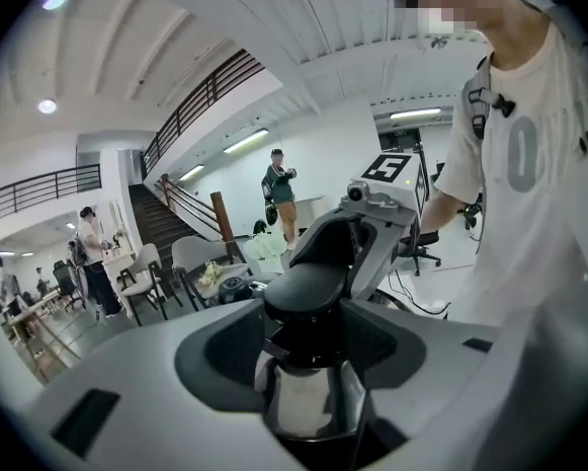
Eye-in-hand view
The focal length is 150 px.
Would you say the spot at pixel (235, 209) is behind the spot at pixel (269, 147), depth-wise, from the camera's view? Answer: yes
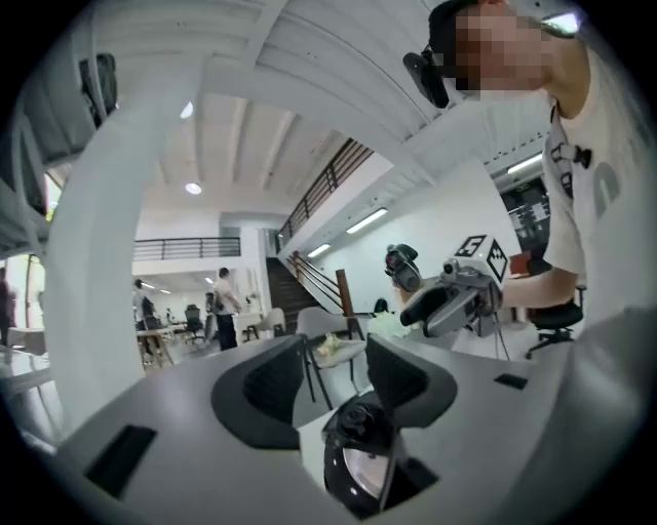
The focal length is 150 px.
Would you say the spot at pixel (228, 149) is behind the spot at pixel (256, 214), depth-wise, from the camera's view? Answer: no
